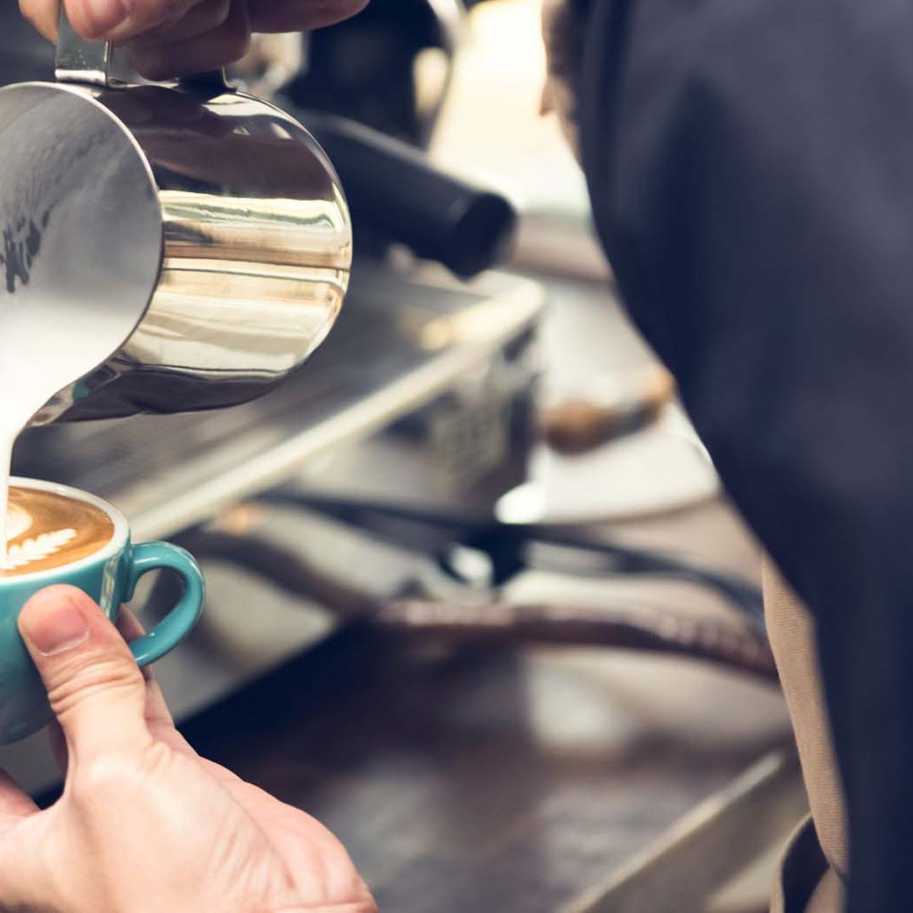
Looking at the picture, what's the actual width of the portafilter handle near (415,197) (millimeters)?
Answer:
28 mm
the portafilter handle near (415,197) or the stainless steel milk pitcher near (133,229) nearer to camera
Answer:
the stainless steel milk pitcher
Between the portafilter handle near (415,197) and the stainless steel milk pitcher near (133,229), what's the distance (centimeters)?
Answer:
21 cm
